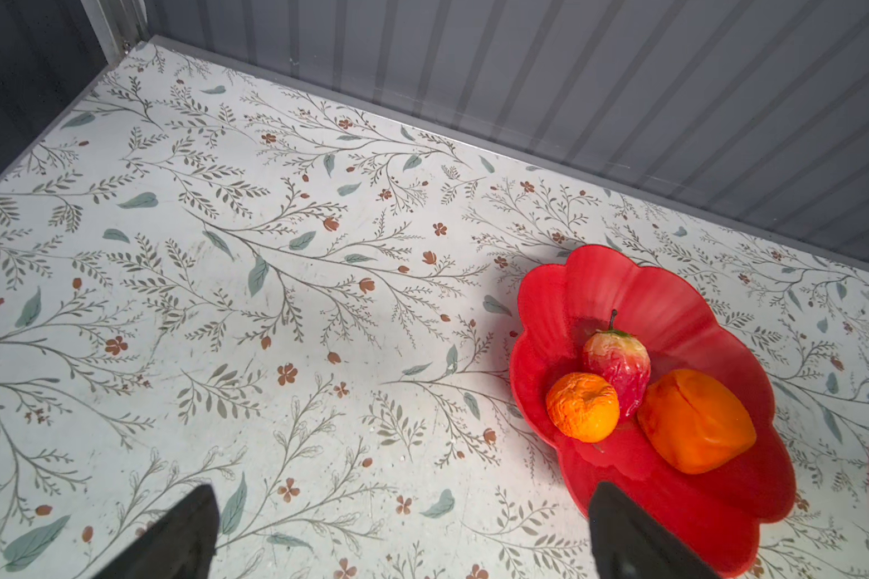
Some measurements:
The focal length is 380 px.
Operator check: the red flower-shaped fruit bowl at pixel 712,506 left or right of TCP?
Right, judging by the image.
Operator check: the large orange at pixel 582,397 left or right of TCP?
Right, judging by the image.
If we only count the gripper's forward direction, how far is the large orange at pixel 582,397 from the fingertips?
Roughly 168 millimetres ahead of the tips.
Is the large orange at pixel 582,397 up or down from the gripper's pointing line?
Shift down.
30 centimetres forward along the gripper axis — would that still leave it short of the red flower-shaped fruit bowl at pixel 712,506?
Nope
